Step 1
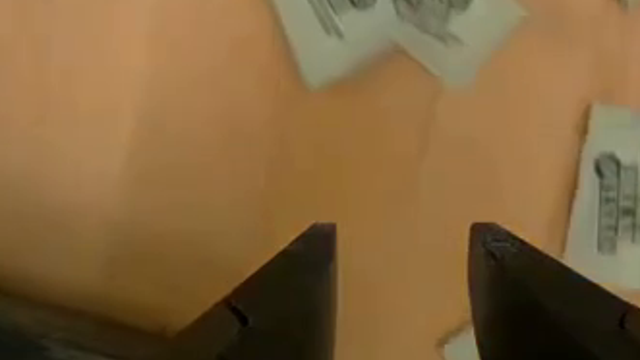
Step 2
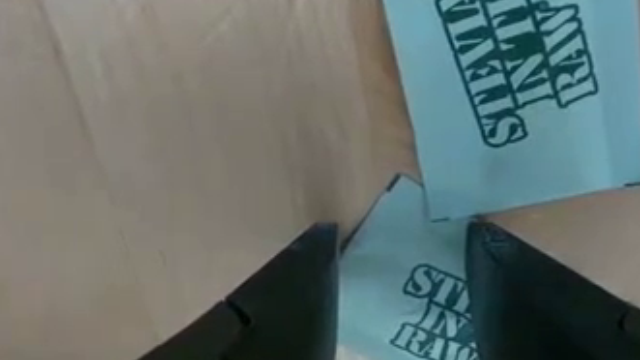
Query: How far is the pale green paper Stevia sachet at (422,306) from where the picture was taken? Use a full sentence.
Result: The camera sees the pale green paper Stevia sachet at (422,306) at a depth of 0.113 meters.
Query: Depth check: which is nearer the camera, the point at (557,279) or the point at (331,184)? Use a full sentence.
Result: From the camera's viewpoint, the closer of the point at (557,279) and the point at (331,184) is the point at (557,279).
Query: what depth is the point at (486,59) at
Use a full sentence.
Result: In this image, the depth of the point at (486,59) is roughly 0.091 meters.
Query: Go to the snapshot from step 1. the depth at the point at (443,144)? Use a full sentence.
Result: The distance between the lens and the point at (443,144) is 0.207 meters.
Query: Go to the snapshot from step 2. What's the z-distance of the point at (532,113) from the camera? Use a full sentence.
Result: The distance from the camera to the point at (532,113) is 0.094 meters.
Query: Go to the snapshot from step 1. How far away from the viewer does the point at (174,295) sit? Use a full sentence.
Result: Along the camera's viewing axis, the point at (174,295) is 0.209 meters out.
